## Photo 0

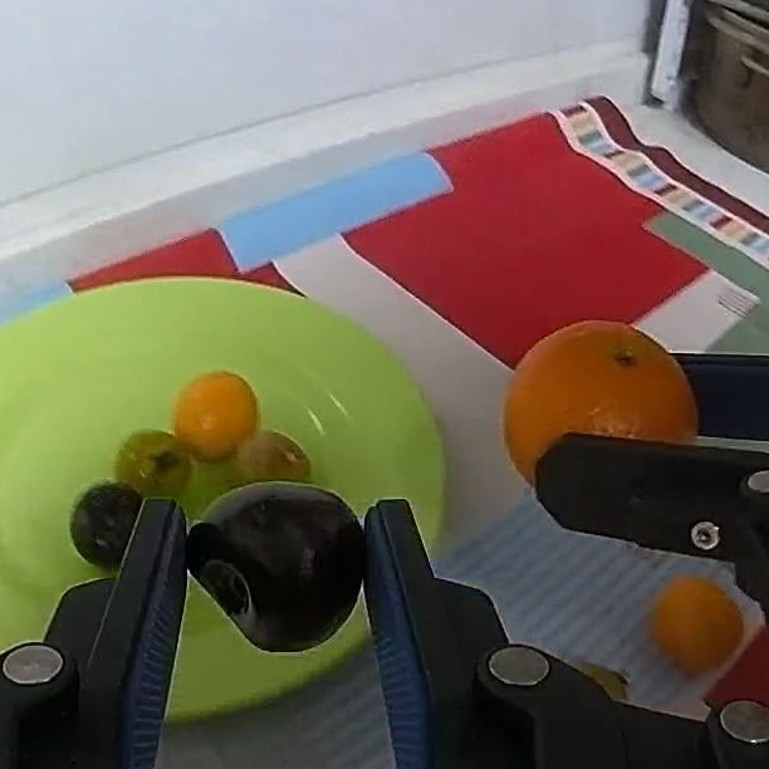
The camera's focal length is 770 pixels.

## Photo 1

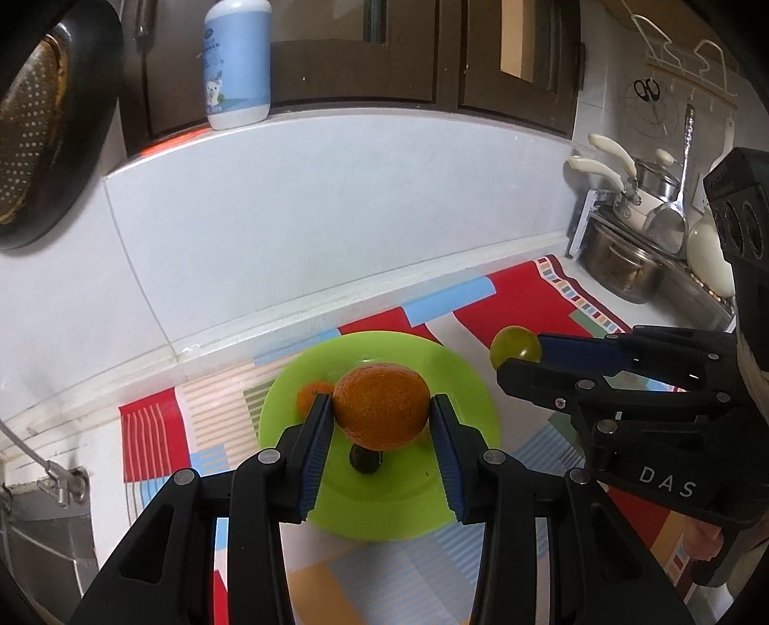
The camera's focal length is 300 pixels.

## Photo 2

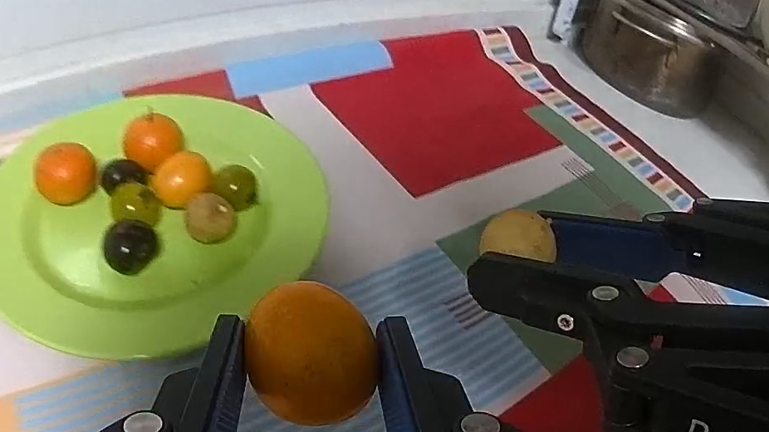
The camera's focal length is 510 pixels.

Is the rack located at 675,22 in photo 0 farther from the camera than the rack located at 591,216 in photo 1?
yes
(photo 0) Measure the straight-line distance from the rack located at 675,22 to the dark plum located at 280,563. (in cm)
61.7 cm
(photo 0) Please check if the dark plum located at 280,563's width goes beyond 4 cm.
no
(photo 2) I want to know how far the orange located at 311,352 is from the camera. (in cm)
10.5 cm
